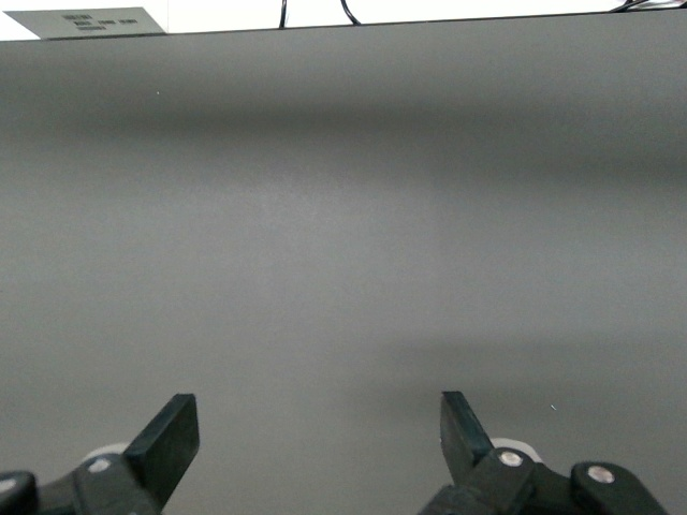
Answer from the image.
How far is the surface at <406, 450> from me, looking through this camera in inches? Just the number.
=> 20.0
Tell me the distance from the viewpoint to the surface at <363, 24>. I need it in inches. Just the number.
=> 20.0
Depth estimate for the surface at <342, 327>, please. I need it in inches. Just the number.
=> 20.1
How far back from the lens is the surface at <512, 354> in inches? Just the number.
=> 19.6
